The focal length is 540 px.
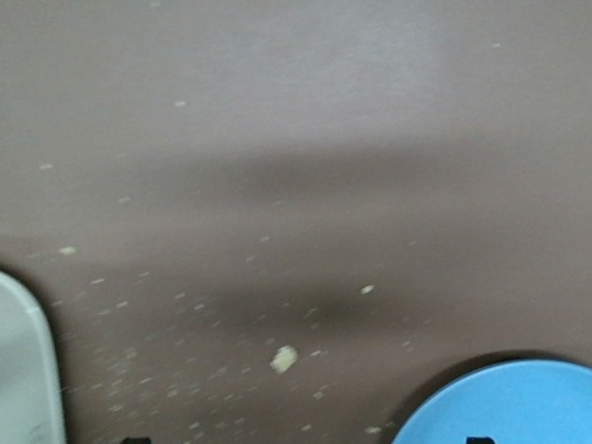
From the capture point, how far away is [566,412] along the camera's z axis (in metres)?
0.355

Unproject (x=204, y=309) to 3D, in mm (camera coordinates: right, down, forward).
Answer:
(-61, 59, 364)

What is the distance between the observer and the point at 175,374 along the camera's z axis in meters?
0.376

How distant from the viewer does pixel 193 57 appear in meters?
0.331

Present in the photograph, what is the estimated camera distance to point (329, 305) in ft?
1.176

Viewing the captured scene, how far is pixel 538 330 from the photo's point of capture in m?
0.352

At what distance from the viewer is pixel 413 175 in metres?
0.337

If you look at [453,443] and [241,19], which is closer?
[241,19]

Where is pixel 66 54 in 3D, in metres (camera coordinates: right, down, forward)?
(-0.136, -0.099, 0.335)

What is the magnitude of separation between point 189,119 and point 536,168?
8.69 inches

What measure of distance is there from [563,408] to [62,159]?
14.76 inches

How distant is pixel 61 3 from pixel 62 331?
208 millimetres

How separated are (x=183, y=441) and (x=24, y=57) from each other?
0.898 ft

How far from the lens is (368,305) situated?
35.7cm

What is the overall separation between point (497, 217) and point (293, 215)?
13.3cm

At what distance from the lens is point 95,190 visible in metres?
0.352

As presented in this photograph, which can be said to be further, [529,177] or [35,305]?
[35,305]

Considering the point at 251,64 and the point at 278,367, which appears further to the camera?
the point at 278,367

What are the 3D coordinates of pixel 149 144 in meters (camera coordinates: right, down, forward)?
(-0.090, -0.048, 0.344)

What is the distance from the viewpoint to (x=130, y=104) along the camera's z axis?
339 millimetres

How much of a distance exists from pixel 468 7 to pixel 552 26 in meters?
0.053
